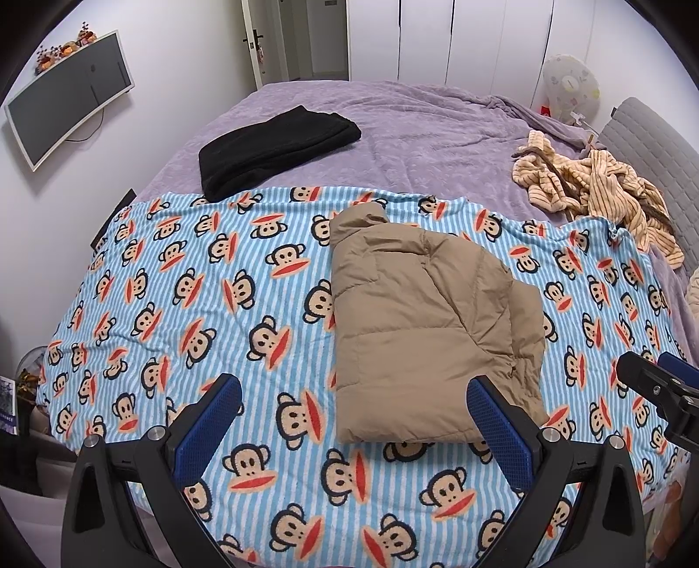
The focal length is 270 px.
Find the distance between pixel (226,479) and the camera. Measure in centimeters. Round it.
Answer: 29
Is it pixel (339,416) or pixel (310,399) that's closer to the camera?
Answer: pixel (339,416)
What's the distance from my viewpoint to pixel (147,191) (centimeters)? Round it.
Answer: 62
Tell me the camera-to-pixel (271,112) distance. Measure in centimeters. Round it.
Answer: 88
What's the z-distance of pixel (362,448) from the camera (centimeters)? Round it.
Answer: 33
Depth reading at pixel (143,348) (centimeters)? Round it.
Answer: 40
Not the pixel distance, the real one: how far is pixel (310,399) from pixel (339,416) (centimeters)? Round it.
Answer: 8
